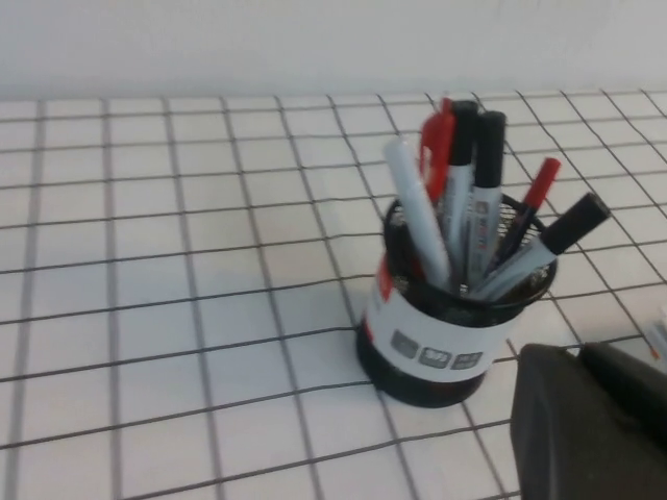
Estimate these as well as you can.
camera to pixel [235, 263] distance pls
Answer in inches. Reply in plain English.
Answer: Pixel [235, 263] appears at a camera distance of 17.0 inches.
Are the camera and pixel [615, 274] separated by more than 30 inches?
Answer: No
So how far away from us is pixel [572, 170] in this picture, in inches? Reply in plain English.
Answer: Pixel [572, 170] lies at roughly 21.8 inches from the camera.
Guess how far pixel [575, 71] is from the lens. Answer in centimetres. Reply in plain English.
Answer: The distance from the camera to pixel [575, 71] is 63.8 centimetres.
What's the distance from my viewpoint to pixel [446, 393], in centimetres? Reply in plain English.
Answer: The camera sees pixel [446, 393] at a depth of 35.8 centimetres.
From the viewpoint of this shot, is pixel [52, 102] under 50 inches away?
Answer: Yes
